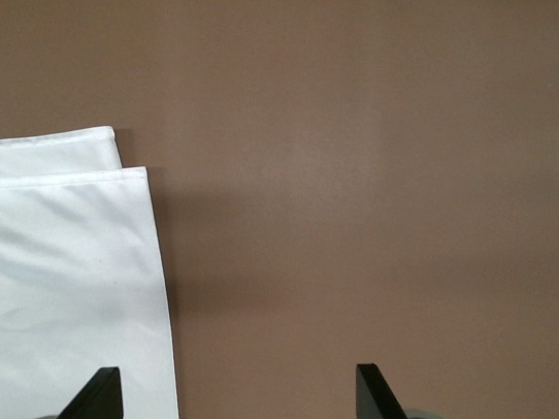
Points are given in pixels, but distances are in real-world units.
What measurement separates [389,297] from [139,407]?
0.882 feet

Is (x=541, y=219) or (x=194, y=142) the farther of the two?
(x=541, y=219)

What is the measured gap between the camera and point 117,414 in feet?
0.46

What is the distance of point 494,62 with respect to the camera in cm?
40.1

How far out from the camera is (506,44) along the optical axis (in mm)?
402

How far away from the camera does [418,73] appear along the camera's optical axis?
15.49 inches

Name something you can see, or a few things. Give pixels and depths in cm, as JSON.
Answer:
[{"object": "table", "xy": [397, 183], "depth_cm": 39.6}]

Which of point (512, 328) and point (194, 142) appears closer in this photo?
point (194, 142)

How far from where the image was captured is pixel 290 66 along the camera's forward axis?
0.38 meters

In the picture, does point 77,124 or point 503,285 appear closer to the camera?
point 77,124

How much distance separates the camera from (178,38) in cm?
36.8

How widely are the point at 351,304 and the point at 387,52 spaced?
24.7 cm

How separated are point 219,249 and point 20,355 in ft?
0.70

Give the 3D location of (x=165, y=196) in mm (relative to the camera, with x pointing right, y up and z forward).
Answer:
(-107, 12, 372)

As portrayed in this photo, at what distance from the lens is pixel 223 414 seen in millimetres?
386

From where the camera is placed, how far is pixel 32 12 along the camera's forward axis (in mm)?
354

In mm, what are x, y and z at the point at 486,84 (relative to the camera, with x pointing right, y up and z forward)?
(203, 123, 401)

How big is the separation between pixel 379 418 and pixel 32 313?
36.1cm
